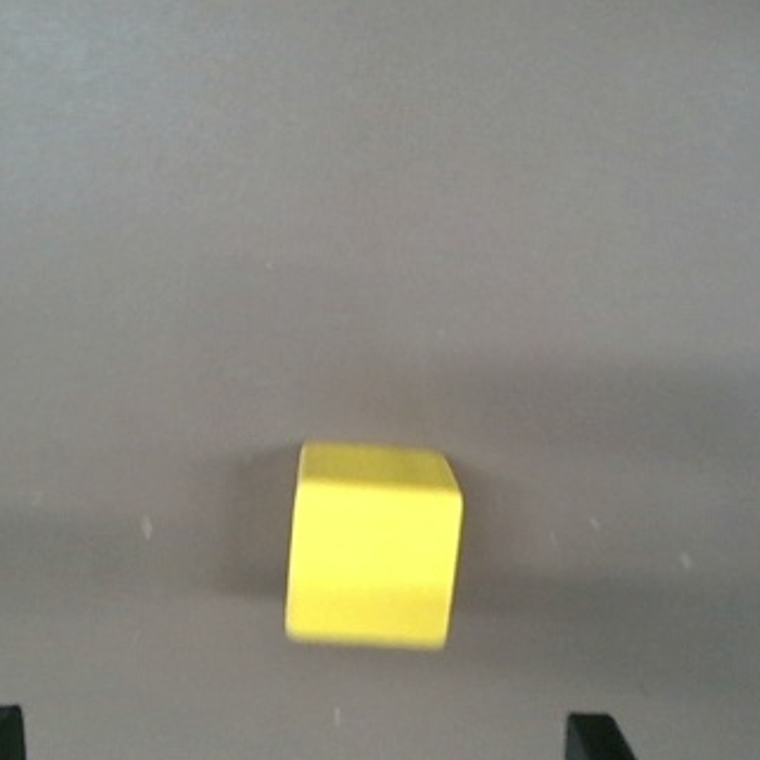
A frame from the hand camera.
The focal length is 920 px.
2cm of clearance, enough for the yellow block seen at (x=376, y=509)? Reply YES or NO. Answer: NO
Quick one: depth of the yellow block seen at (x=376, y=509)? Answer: 27.3cm
